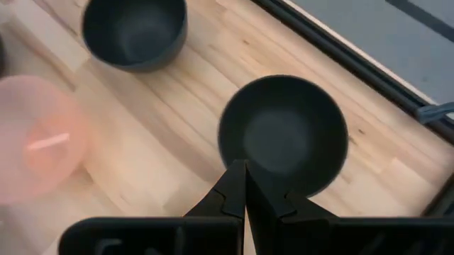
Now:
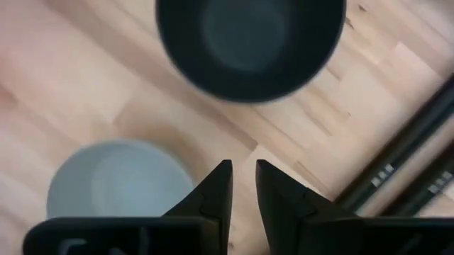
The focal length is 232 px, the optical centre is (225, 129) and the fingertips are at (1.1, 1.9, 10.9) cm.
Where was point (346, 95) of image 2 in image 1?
[356, 197]
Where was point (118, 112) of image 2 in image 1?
[169, 198]
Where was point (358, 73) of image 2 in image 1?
[364, 179]
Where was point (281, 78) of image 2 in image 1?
[305, 182]
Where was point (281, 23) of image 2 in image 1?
[302, 140]
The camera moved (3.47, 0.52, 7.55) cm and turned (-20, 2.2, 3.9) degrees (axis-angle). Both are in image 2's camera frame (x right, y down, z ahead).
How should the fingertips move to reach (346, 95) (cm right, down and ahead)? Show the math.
In image 1: (356, 197)
Lens distortion: small, but the shift is too small to rely on once the turn is undone
Depth by eye ≈ 26.6 cm
Right of the camera = (x - centre x) · depth / focal length = (346 - 225) · 26.6 / 232 = 13.9 cm
Down from the camera = (y - centre y) · depth / focal length = (95 - 129) · 26.6 / 232 = -3.9 cm
From the fingertips = (right, down, depth) - fingertips = (13.9, -3.9, 26.6) - (1.1, 1.9, 10.9) = (12.8, -5.8, 15.7) cm
Between the fingers? no
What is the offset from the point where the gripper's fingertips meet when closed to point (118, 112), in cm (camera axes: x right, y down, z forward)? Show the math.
In image 1: (169, 198)
Lens distortion: small
Without the rotation = (169, 198) rotated by (20, -2.2, -3.9) degrees = (164, 119)
Parallax in x = 164 - 118 = 46 px
Pixels from centre = 164 - 225 = -61 px
Depth = (focal length · move right - pixels from centre · move ahead) / parallax = (232 · 3.47 - (-61) · 7.55) / 46 = (805.04 - (-460.55)) / 46 = 1265.59 / 46 = 27.5 cm
Right of the camera = (x - centre x) · depth / focal length = (118 - 225) · 27.5 / 232 = -12.7 cm
Down from the camera = (y - centre y) · depth / focal length = (112 - 129) · 27.5 / 232 = -2.0 cm
From the fingertips = (right, down, depth) - fingertips = (-12.7, -2.0, 27.5) - (1.1, 1.9, 10.9) = (-13.8, -3.9, 16.6) cm
Between the fingers? no
